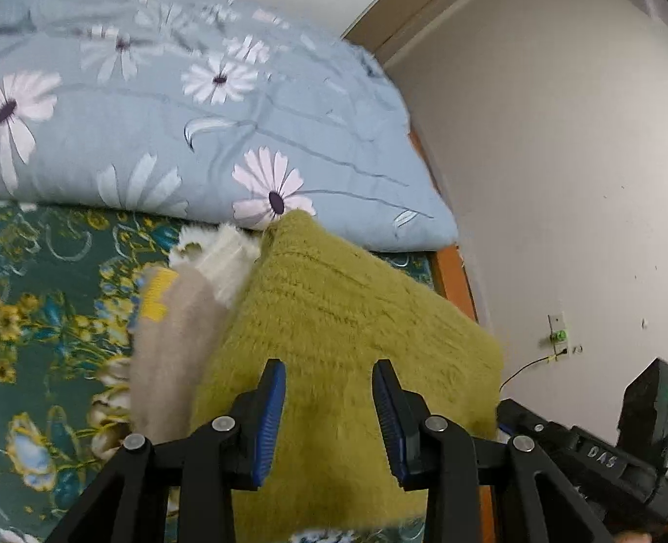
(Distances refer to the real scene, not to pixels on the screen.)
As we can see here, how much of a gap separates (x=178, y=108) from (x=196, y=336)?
0.375 metres

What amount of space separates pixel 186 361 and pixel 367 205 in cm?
39.6

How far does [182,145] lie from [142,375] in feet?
1.019

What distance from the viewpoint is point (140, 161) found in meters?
0.308

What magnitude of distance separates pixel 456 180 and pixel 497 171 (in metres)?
0.303

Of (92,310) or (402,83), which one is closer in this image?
(92,310)

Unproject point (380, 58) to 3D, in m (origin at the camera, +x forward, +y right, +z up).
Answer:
(2.388, 0.469, 2.111)

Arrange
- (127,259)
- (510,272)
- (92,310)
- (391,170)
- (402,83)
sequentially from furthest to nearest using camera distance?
(402,83), (510,272), (391,170), (127,259), (92,310)

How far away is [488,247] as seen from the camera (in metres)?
1.504

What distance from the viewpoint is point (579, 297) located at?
104.0 cm

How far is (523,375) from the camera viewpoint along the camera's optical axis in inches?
48.06

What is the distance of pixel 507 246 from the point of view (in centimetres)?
140.3

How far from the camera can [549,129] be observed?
1.177 m

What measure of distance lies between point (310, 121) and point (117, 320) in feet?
1.565

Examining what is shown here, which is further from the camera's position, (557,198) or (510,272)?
(510,272)

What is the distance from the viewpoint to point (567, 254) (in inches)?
43.76

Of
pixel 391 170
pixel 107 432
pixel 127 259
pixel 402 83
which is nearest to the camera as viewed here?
pixel 107 432

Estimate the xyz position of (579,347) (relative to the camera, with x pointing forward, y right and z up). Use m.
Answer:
(0.999, 1.137, -0.326)

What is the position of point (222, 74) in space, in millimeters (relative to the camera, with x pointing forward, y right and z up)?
(467, -214, 392)

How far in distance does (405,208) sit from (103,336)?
1.738ft

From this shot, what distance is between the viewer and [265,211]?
400mm

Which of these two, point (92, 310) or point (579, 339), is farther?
point (579, 339)

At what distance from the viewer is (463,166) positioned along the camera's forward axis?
1.679 metres
